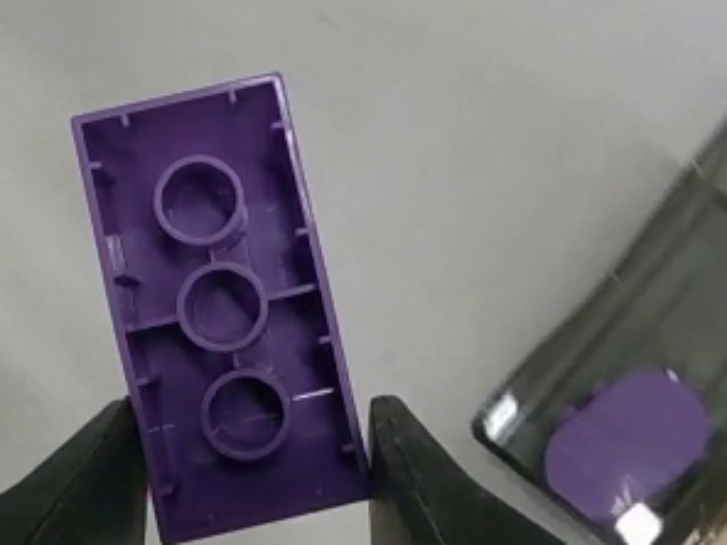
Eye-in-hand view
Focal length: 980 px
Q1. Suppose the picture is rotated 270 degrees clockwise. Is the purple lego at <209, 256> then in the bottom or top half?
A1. bottom

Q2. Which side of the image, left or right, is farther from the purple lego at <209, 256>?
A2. right

